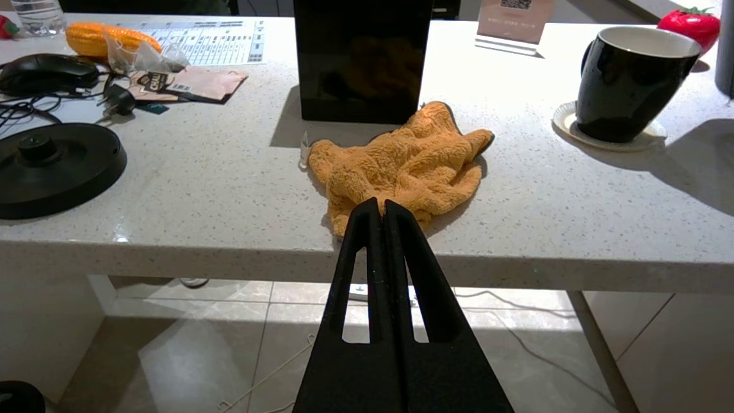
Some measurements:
<question>Set the gripper width for the cup: how wide is it?
Options: 0.4 inches | 0.9 inches | 3.8 inches | 1.8 inches</question>
<answer>3.8 inches</answer>
